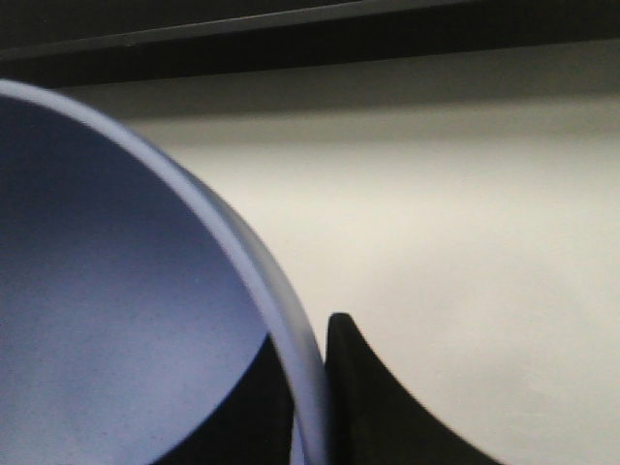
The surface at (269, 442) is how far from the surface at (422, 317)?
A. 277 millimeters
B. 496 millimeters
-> A. 277 millimeters
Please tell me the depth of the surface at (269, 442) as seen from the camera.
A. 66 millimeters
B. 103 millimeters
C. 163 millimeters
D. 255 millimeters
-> A. 66 millimeters
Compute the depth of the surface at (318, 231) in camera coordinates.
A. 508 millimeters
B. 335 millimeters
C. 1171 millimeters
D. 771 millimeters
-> B. 335 millimeters
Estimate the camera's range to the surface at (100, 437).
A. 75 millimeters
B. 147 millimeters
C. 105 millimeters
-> B. 147 millimeters
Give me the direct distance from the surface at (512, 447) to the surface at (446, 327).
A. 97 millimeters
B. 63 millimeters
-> A. 97 millimeters
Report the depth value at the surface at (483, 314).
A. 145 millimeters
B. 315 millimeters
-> B. 315 millimeters
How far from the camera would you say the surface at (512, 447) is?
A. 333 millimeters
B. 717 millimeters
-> A. 333 millimeters
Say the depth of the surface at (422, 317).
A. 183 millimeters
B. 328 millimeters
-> B. 328 millimeters
